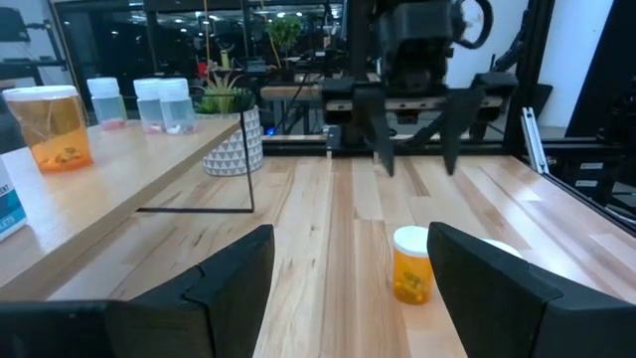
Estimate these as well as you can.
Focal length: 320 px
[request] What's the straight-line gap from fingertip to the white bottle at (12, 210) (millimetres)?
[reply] About 192mm.
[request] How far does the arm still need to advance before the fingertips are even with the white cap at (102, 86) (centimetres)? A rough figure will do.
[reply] About 30cm.
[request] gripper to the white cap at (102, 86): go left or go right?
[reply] Left.
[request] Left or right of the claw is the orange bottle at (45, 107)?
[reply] Left.
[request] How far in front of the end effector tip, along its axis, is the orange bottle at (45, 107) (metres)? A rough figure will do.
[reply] About 0.16m.
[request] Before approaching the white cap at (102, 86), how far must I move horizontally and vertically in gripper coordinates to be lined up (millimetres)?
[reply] 271mm left; 34mm up.
